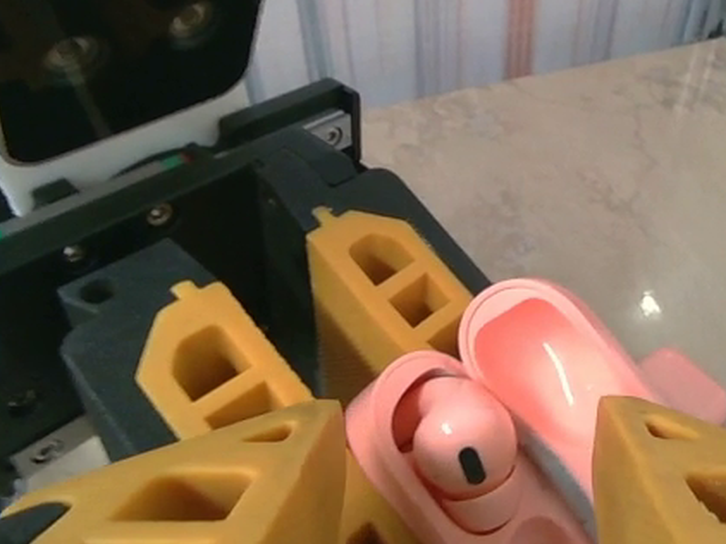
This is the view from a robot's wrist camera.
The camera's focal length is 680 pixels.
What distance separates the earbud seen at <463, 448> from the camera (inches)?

3.8 inches.

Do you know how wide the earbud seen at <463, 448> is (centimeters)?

1.5 centimeters.

